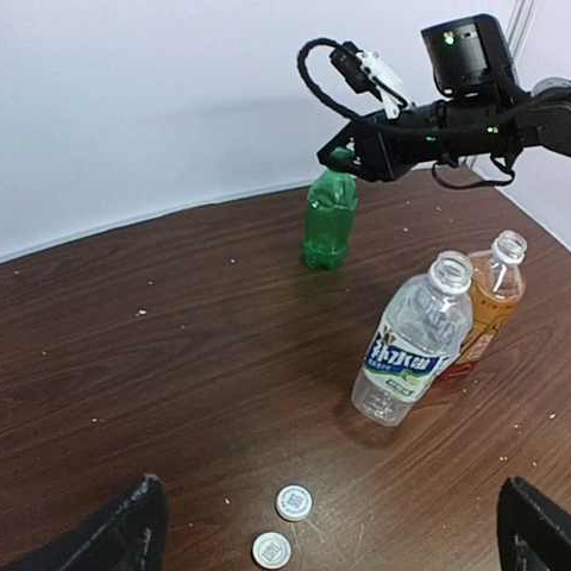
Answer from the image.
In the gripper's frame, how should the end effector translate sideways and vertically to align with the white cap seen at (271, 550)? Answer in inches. left by 1.9 in and down by 8.6 in
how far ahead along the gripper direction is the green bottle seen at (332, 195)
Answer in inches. about 15.6 in
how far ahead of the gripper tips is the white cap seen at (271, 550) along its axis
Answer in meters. about 0.109 m
